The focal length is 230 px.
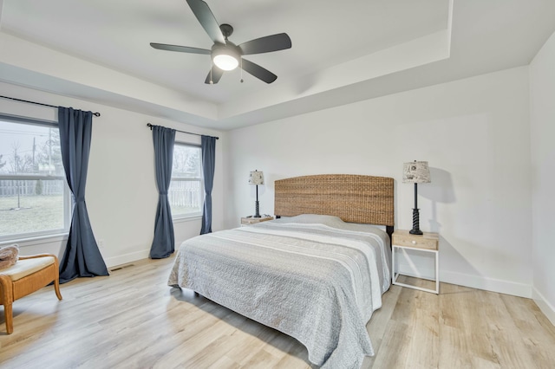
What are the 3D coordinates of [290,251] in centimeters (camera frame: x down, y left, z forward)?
(61, -12, 214)

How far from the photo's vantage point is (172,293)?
8.84 feet

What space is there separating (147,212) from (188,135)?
165 cm

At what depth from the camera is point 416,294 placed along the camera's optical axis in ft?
8.59

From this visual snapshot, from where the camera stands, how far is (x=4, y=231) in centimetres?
284

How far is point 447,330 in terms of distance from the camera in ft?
6.44

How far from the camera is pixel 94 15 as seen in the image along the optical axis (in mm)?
2109

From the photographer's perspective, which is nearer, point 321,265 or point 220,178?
point 321,265

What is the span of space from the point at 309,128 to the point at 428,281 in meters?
2.79

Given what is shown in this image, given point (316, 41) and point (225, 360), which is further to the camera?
point (316, 41)

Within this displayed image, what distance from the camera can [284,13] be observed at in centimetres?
212

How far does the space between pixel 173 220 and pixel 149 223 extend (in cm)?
42

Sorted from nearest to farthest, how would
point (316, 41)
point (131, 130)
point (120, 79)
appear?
point (316, 41) → point (120, 79) → point (131, 130)

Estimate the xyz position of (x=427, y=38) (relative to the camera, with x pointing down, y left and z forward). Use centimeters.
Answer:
(-150, -155, 242)

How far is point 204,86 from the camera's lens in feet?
11.8

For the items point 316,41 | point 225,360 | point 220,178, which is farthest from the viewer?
point 220,178

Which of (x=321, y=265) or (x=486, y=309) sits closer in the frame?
(x=321, y=265)

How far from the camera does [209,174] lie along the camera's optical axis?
16.2 feet

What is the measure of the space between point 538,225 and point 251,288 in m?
2.87

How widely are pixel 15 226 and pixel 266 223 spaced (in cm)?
314

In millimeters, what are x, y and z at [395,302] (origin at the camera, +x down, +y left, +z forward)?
(1227, -1227, 2436)

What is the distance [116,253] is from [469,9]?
194 inches

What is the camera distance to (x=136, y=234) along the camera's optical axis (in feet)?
12.8
